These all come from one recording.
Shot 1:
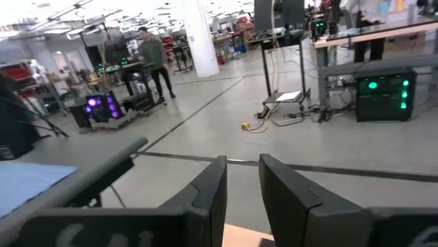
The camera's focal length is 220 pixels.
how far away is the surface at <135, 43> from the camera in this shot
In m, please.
roughly 4.31 m
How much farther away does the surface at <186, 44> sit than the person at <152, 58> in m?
roughly 1.72 m
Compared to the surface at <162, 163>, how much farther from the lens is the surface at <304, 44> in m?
roughly 0.56 m
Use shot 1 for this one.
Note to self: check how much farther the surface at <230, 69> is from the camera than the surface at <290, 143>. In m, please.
roughly 3.64 m
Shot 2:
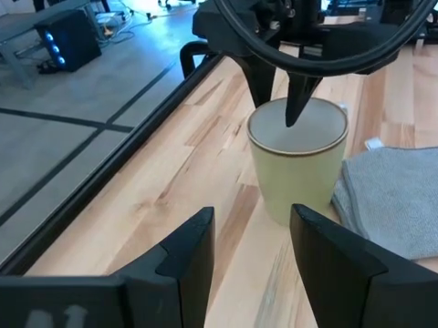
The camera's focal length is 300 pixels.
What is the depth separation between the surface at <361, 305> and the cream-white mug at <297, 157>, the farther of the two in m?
roughly 0.19 m
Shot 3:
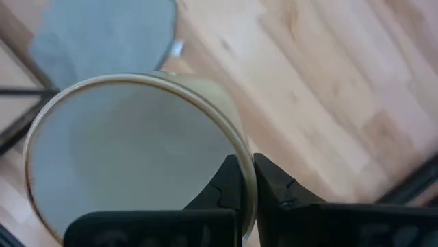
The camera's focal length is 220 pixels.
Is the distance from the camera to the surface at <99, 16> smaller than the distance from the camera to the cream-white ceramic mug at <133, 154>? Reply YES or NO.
NO
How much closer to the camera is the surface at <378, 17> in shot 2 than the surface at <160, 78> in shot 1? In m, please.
3.95 m
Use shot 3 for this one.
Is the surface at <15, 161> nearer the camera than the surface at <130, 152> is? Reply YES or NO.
NO
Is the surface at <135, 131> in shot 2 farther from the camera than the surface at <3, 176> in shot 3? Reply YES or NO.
YES
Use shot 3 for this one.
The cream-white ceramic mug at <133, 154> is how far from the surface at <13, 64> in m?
roughly 0.26 m
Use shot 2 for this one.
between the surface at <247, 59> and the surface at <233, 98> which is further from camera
the surface at <233, 98>
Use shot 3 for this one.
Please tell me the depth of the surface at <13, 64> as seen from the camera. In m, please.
roughly 0.26 m
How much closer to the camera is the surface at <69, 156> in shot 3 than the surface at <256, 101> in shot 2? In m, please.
0.20 m
